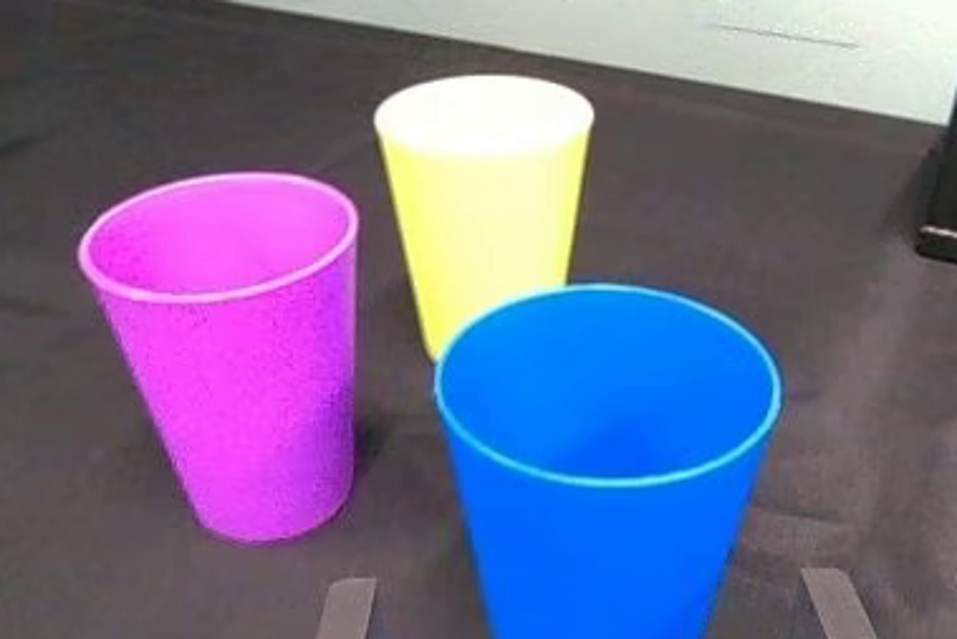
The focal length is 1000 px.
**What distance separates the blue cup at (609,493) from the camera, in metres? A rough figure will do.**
0.16 m

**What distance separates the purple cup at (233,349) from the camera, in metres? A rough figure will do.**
0.22 m

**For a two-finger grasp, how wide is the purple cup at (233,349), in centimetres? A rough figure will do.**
5 cm

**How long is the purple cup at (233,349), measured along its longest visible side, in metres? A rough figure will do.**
0.09 m

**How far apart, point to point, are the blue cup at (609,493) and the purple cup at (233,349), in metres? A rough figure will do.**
0.10 m

